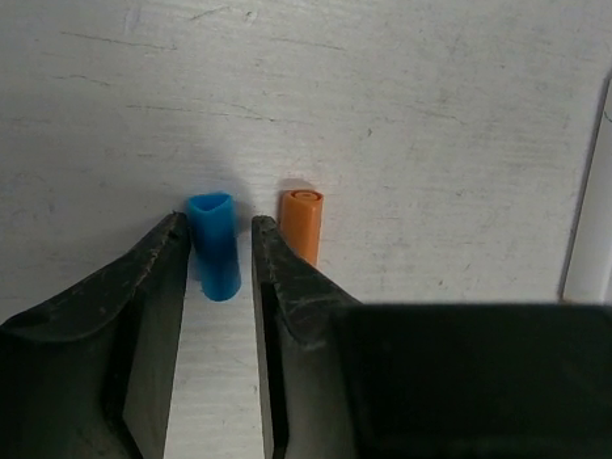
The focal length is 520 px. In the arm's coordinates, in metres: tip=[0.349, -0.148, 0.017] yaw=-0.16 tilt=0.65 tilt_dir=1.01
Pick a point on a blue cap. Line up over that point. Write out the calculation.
Blue cap: pixel (210, 210)
Going straight down, the gripper lands at: (218, 226)
Gap right in the picture: about -0.003 m
Gap up in the picture: about 0.007 m
Picture right, in the arm's axes = (cos(yaw), sin(yaw)) = (cos(-0.16), sin(-0.16)) = (0.987, -0.159)
Picture up, in the arm's axes = (-sin(yaw), cos(yaw)) = (0.159, 0.987)
Move = gap right * picture right + gap up * picture up = -0.003 * (0.987, -0.159) + 0.007 * (0.159, 0.987) = (-0.002, 0.007) m
Target = tip + move = (0.349, -0.148) + (-0.002, 0.007) = (0.347, -0.141) m
Length of the move = sqrt((-0.002)^2 + 0.007^2) = 0.007 m
Lined up to begin with (within 0.02 m)? 0.007 < 0.02, so yes
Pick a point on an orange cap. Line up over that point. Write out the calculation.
Orange cap: pixel (300, 203)
Going straight down, the gripper lands at: (218, 226)
Gap right in the picture: about 0.023 m
Gap up in the picture: about 0.006 m
Picture right, in the arm's axes = (cos(yaw), sin(yaw)) = (cos(-0.16), sin(-0.16)) = (0.987, -0.159)
Picture up, in the arm's axes = (-sin(yaw), cos(yaw)) = (0.159, 0.987)
Move = gap right * picture right + gap up * picture up = 0.023 * (0.987, -0.159) + 0.006 * (0.159, 0.987) = (0.024, 0.002) m
Target = tip + move = (0.349, -0.148) + (0.024, 0.002) = (0.373, -0.146) m
Length of the move = sqrt(0.024^2 + 0.002^2) = 0.024 m
Lined up to begin with (within 0.02 m)? 0.024 >= 0.02, so no
